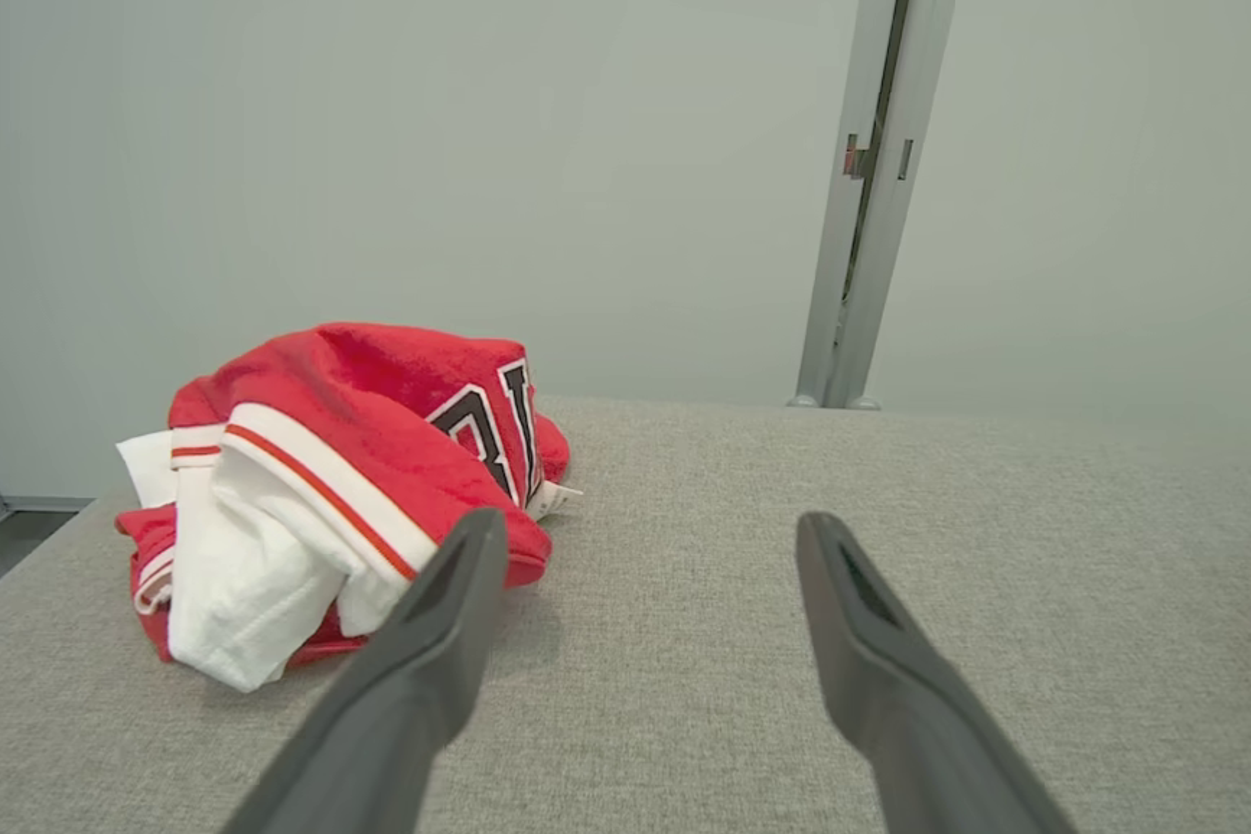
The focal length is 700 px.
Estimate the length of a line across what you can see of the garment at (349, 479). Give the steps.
Physical size ≈ 15.7 cm
Endpoints: (131, 564), (534, 409)
Apparent size = √((534 − 131)² + (564 − 409)²) = 432 px
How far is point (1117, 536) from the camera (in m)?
0.322
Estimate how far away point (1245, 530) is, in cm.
33.2
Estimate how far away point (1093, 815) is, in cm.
20.6
